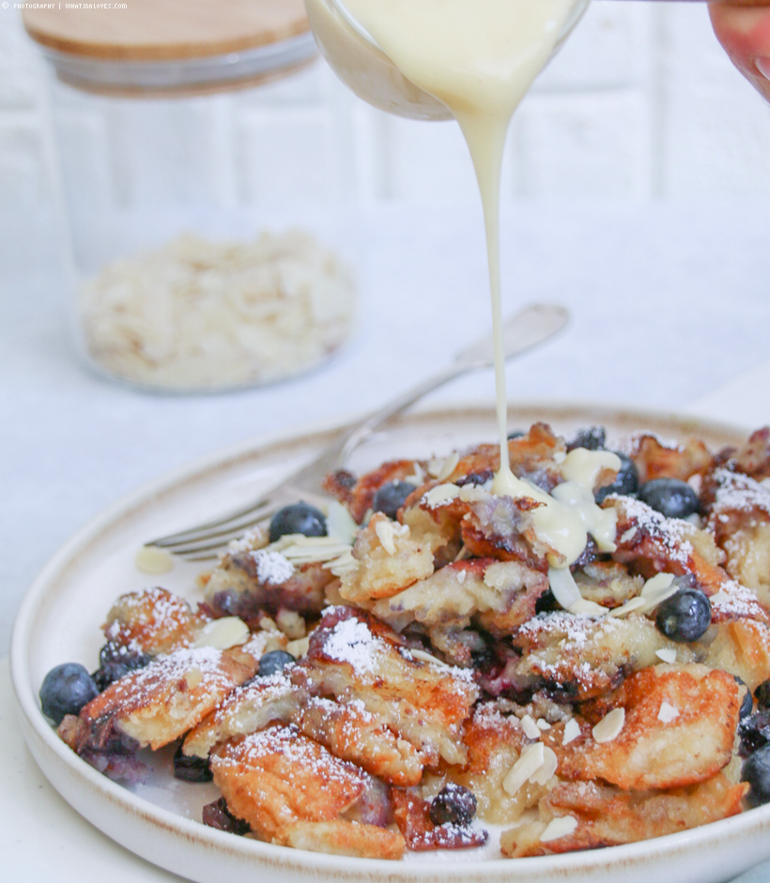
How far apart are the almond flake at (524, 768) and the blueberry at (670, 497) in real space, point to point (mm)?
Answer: They're about 92 mm apart.
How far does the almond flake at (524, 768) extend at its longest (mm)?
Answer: Around 13 mm, longest side.
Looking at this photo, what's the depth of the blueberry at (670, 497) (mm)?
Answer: That's 408 mm.
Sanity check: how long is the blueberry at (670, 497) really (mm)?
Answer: 16 mm, roughly.
